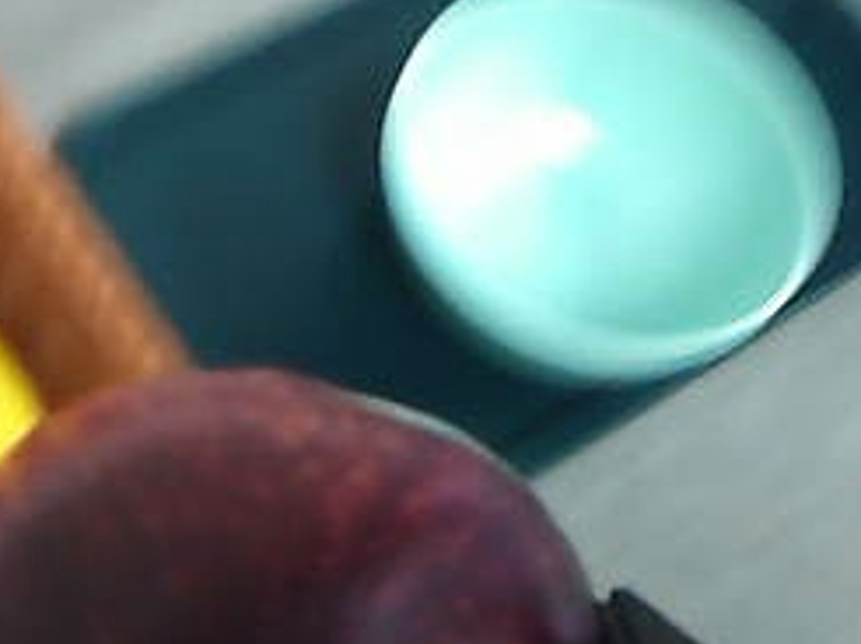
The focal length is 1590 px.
- The pale green bowl located at x=614, y=159 narrower than 50 mm? Format: JSON
- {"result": false}
- Toward which side of the image, left or right, must the pale green bowl located at x=614, y=159 move to be horizontally centred? Format: JSON
- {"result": "left"}
